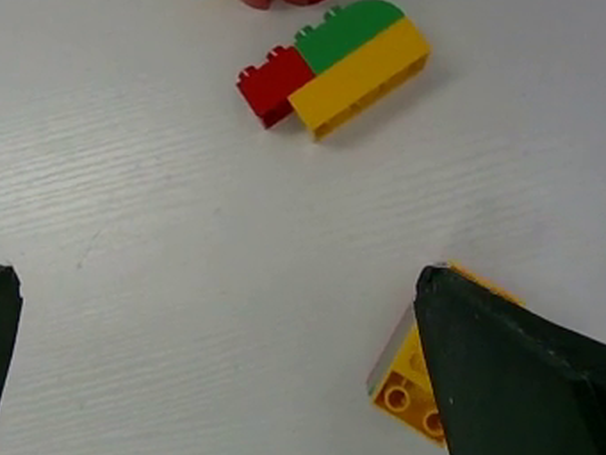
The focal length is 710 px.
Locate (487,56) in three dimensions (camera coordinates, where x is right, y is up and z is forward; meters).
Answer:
(0.086, 0.081, 0.339)

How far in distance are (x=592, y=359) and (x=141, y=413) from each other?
0.908 feet

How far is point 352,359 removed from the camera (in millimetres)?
335

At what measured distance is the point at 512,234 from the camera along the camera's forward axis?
0.334m

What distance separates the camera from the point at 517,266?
1.092 feet

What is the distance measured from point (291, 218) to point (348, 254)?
32 mm

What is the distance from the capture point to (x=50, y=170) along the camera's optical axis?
1.144ft

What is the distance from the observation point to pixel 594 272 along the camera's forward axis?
331 mm

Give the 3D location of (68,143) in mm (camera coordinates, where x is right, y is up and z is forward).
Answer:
(-121, 43, 349)

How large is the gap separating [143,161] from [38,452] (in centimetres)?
15.4

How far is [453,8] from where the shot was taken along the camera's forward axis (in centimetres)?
34.1

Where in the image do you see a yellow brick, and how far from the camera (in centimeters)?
[414, 382], 27.9 centimeters

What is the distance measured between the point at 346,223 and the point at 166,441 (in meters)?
0.135

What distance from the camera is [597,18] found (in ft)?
1.106

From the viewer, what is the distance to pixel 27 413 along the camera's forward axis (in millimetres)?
342
